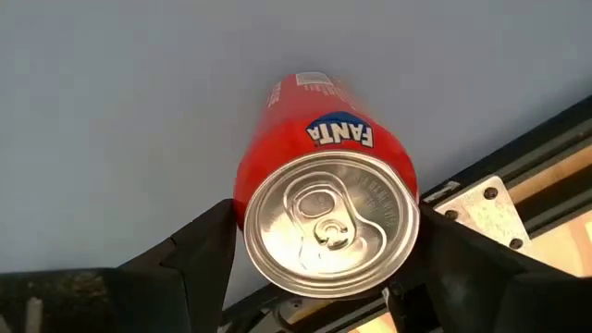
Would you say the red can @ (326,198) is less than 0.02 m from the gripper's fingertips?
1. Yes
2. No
2

